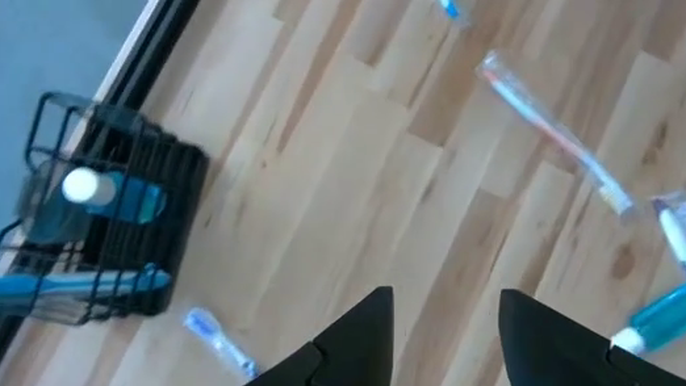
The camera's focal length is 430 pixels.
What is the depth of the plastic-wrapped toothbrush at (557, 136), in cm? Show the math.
Physical size ≈ 20.0 cm
Endpoints: (484, 59), (629, 212)
Size in the image = √((629 - 484)² + (212 - 59)²) = 211 px
Distance from the camera = focal length · physical size / size in the image = 430 · 20.0 / 211 = 40.8 cm
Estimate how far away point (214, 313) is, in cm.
38.4
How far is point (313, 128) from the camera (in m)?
0.402
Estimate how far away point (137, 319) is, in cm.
38.1
